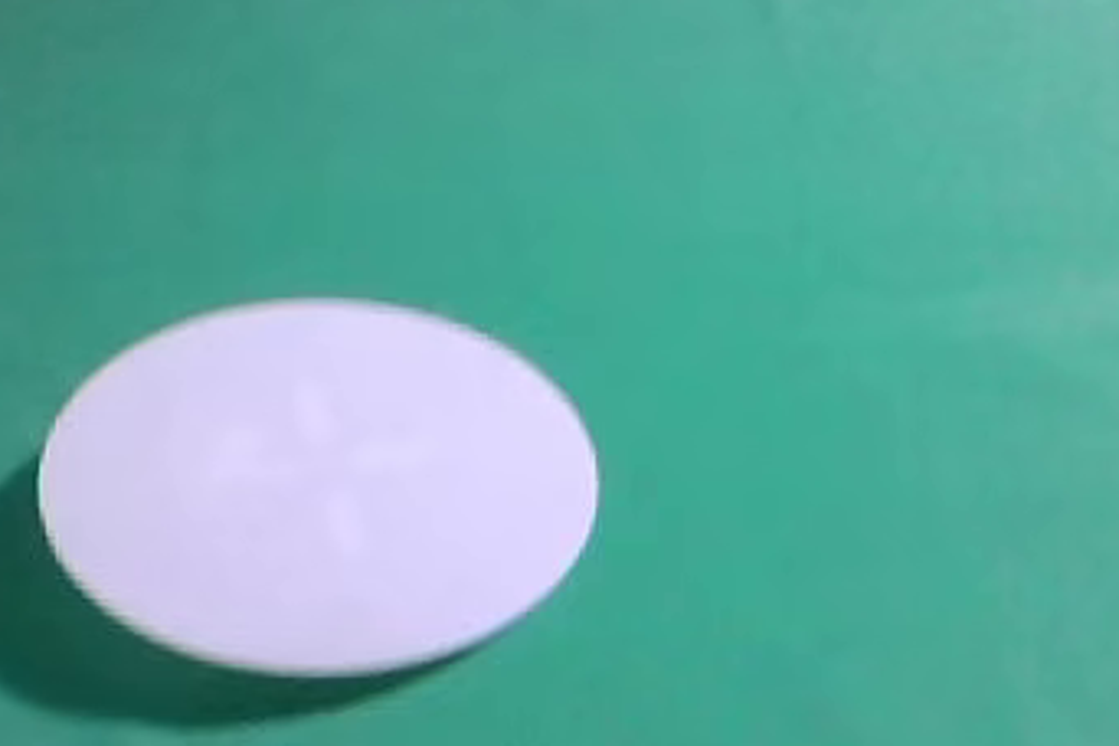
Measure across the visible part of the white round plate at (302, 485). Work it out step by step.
Actual size ≈ 11.6 cm
Edges: (40, 487), (597, 487)
Apparent size = 597 − 40 = 557 px
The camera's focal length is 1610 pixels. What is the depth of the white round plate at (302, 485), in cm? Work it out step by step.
Depth = focal length × actual size / apparent size = 1610 × 11.6 / 557 = 33.5 cm
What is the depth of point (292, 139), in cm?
47.8
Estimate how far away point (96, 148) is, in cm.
47.9
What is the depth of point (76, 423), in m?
0.349
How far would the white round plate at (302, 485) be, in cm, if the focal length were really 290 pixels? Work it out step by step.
Depth = focal length × actual size / apparent size = 290 × 11.6 / 557 = 6.0 cm
